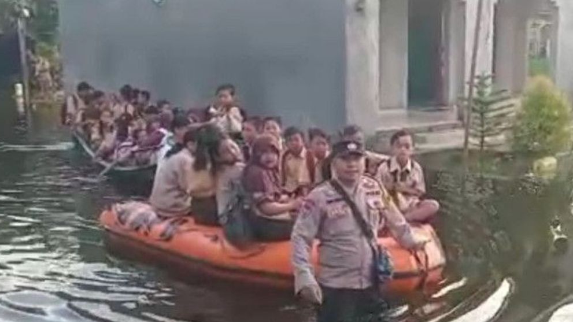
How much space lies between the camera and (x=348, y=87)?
14569 mm

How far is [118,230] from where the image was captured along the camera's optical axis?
913 cm

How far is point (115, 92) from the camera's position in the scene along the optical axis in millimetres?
21996

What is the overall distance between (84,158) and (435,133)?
5847mm

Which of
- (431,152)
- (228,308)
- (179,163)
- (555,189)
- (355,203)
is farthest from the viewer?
(431,152)

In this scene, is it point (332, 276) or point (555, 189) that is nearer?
point (332, 276)

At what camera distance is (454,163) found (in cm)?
1366

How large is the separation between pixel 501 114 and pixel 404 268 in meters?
7.74

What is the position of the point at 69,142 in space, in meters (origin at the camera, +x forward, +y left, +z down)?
(17.73, 4.15, -0.35)

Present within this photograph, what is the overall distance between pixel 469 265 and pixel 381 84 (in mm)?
9300

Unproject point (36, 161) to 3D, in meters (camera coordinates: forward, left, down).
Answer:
(15.22, 4.12, 0.01)

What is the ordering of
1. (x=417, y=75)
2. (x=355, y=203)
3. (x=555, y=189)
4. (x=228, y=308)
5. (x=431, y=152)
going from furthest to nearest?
(x=417, y=75) → (x=431, y=152) → (x=555, y=189) → (x=228, y=308) → (x=355, y=203)

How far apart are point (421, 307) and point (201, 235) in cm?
212

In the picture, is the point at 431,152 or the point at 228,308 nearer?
the point at 228,308

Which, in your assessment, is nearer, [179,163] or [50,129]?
[179,163]

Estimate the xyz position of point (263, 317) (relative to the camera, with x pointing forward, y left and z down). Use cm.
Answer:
(687, 17, 116)

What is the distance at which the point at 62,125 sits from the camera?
20.1 m

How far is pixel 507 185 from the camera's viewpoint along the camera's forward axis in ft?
39.2

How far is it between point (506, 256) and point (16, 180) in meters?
7.45

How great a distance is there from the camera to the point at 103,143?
46.6 ft

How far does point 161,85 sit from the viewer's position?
20.4 m

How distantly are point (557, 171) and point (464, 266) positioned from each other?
523cm

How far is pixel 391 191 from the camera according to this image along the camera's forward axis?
8371 millimetres
